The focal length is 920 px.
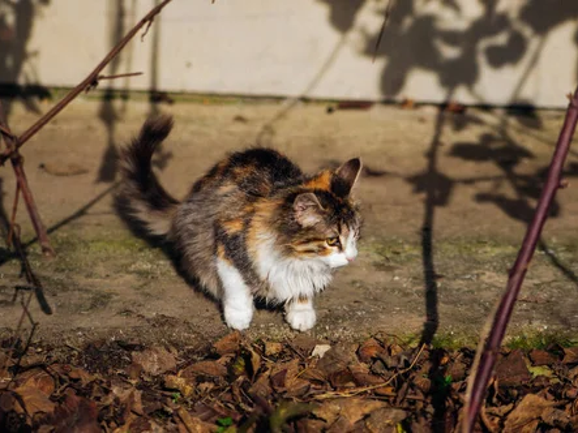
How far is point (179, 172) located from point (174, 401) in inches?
87.4

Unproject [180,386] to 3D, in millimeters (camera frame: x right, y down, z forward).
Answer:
(-388, 611, 3282)

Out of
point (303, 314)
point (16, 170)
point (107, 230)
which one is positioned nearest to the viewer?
point (16, 170)

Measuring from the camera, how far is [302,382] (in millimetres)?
3380

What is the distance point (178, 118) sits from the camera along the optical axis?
19.7 ft

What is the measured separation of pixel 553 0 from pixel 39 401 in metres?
4.58

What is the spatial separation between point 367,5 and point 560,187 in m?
4.04

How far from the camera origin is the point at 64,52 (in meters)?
6.10

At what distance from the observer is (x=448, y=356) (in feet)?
11.5

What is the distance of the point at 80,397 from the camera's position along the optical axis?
314 centimetres

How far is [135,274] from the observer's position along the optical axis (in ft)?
13.2

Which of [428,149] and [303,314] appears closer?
[303,314]

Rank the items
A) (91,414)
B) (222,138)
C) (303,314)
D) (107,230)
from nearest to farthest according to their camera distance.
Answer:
(91,414) → (303,314) → (107,230) → (222,138)

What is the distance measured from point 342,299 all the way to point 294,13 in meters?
2.86

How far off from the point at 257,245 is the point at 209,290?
14.5 inches

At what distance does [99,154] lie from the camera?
543 centimetres

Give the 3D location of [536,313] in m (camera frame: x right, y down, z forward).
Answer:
(1.01, 0.40, 3.78)

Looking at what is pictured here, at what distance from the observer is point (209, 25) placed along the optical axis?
614 centimetres

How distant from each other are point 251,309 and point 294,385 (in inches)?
16.6

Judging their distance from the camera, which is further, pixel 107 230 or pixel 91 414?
pixel 107 230

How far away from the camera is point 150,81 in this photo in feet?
20.4

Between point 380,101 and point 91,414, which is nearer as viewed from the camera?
point 91,414

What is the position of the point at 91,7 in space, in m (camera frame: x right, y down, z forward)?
(-1.30, -1.39, 6.03)
